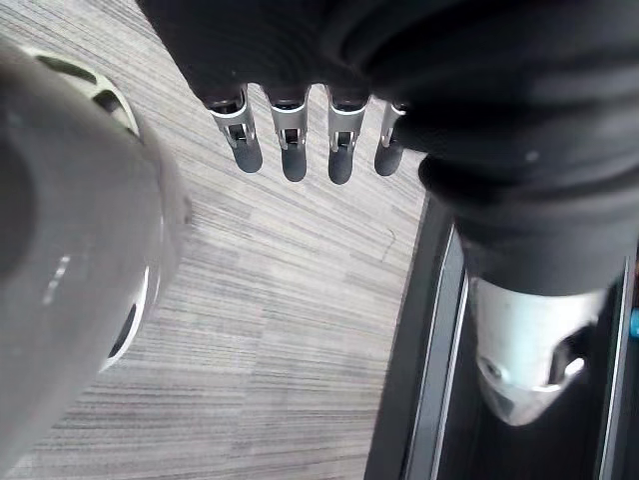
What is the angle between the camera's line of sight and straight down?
32°
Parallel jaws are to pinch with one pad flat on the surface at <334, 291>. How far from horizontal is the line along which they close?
90°
